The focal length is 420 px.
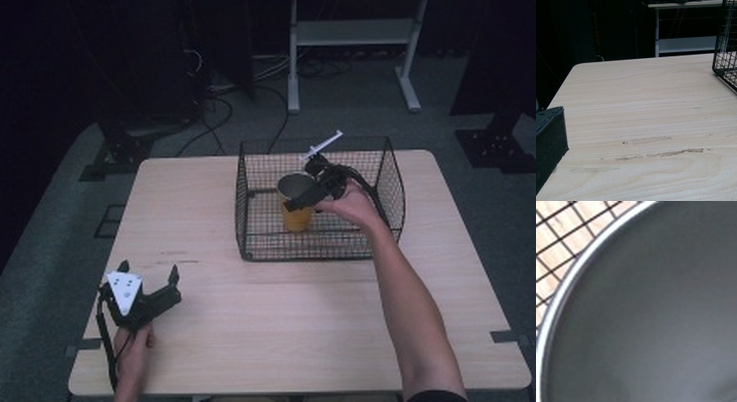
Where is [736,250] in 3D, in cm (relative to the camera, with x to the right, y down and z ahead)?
(2.2, -1.1, 9.1)

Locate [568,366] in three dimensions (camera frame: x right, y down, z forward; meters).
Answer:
(-0.012, 0.012, 0.077)

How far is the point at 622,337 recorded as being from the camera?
3.53 inches

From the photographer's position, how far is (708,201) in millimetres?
84

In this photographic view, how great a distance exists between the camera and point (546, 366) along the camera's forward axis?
7.3 cm

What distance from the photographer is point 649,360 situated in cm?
9.6

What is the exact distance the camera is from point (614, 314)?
0.087 m

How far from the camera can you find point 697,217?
0.280ft

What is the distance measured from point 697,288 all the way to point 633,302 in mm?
16

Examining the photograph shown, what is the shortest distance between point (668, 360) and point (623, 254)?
0.098ft

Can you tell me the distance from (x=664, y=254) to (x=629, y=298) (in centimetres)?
1.2

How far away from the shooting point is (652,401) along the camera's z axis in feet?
0.324

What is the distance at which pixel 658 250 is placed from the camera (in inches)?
3.45

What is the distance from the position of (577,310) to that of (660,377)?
31mm

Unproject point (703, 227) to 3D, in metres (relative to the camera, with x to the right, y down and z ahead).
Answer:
(0.014, -0.015, 0.087)

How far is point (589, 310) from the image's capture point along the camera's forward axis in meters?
0.082
